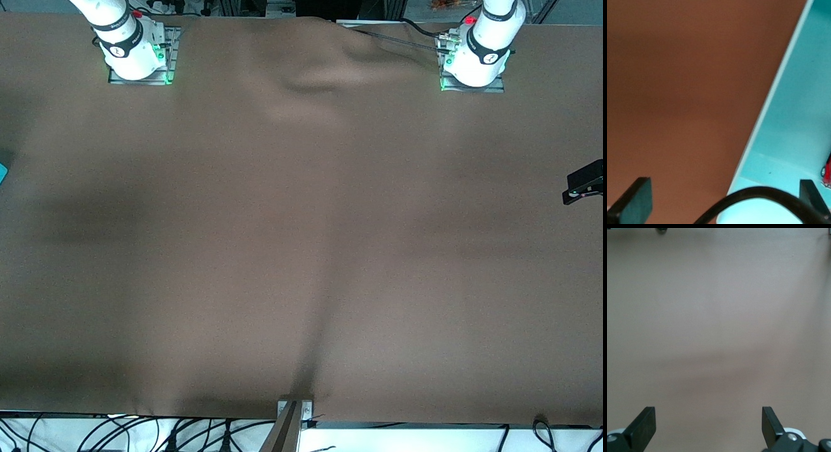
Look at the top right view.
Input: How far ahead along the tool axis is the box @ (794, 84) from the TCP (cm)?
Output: Around 18.4 cm.
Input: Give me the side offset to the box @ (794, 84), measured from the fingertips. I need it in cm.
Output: Right by 8.1 cm.
